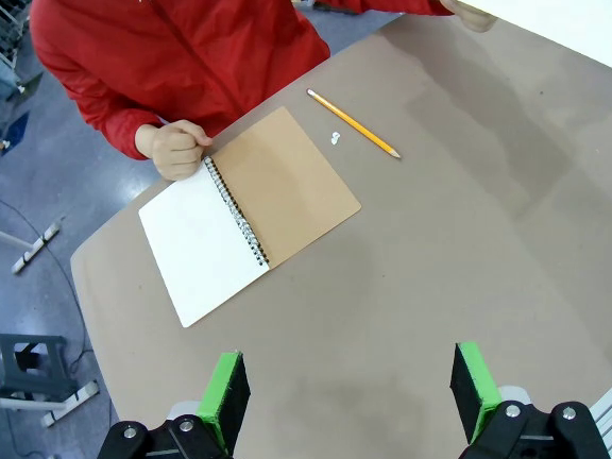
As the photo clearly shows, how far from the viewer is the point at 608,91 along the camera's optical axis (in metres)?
0.410

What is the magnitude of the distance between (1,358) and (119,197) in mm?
975

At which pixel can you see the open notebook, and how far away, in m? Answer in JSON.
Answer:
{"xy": [244, 211], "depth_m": 0.512}

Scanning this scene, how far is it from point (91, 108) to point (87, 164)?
1.627m

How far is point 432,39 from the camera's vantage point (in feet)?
1.706

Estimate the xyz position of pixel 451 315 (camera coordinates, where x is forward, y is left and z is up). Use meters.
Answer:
(0.394, -0.158, -0.094)

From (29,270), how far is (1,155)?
134.2 centimetres

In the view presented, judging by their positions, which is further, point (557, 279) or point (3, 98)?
point (3, 98)

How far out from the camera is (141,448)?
3.34 inches

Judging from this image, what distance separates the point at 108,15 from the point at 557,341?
710 mm

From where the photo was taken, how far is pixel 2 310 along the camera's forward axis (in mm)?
1823

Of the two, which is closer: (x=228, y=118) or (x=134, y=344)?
(x=134, y=344)

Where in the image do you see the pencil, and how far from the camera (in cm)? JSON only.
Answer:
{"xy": [354, 125], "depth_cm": 50.1}

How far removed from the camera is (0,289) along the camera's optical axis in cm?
188.9

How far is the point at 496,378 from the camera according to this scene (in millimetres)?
356

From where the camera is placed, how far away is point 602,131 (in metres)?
0.398

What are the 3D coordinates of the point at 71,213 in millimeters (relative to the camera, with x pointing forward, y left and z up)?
(1846, 1287, 92)

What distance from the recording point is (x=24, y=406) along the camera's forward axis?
1172mm

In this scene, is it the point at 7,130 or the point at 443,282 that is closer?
the point at 443,282
